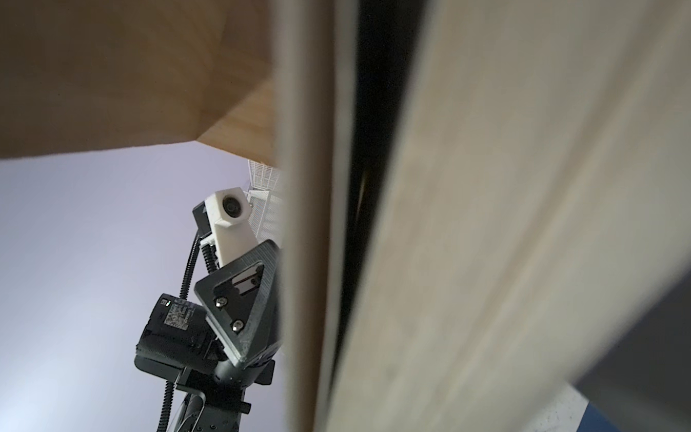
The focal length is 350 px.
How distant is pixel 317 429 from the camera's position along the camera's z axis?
2.54 inches

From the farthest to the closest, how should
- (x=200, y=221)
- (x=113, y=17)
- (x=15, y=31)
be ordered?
(x=200, y=221) → (x=113, y=17) → (x=15, y=31)

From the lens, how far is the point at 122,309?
78.4cm

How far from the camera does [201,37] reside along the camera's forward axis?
6.98 inches

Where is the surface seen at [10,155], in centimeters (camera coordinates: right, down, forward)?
(-7.0, -1.2, 7.3)

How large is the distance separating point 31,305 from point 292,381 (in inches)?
37.60

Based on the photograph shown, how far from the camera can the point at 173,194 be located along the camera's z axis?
820 mm

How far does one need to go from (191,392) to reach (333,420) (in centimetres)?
34.0

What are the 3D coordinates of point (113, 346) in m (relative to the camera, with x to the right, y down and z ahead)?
(-0.523, 0.276, 0.775)

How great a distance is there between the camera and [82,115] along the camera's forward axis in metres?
0.094

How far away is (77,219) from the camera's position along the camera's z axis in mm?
766

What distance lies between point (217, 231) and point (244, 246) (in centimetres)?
2.8

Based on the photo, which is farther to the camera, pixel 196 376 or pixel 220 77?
pixel 196 376

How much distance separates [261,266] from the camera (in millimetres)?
249

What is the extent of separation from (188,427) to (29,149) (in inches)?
13.89

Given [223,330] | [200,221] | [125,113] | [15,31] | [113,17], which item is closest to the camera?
[15,31]

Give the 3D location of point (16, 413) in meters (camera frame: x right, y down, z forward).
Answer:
(-0.692, 0.390, 0.722)

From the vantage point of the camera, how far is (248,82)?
22.6cm

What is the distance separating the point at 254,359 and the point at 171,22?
20.8cm

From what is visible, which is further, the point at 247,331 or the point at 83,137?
the point at 247,331

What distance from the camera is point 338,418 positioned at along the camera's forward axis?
6.2 centimetres

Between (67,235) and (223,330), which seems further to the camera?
(67,235)

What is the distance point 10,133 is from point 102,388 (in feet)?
3.020
